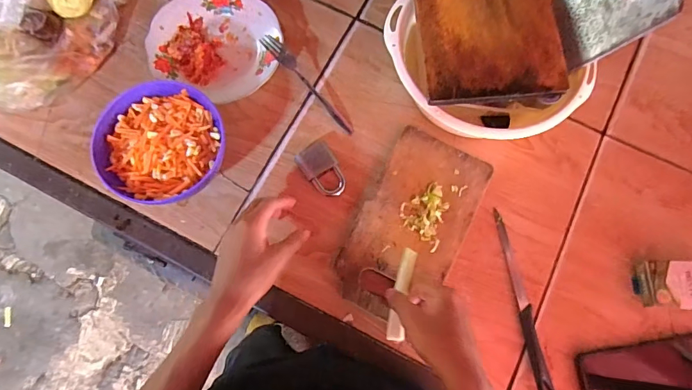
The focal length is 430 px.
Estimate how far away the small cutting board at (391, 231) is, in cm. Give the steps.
Edge pixels: (453, 146), (371, 314)
True size ≈ 24.4 cm
Apparent size = √((453 - 371)² + (314 - 146)²) = 187 px
Distance from the camera = focal length × true size / apparent size = 430 × 24.4 / 187 = 56.1 cm
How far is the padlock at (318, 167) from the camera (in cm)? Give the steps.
Edge pixels: (306, 146), (340, 195)
True size ≈ 7.9 cm
Apparent size = √((340 - 306)² + (195 - 146)²) = 60 px
Distance from the camera = focal length × true size / apparent size = 430 × 7.9 / 60 = 56.6 cm
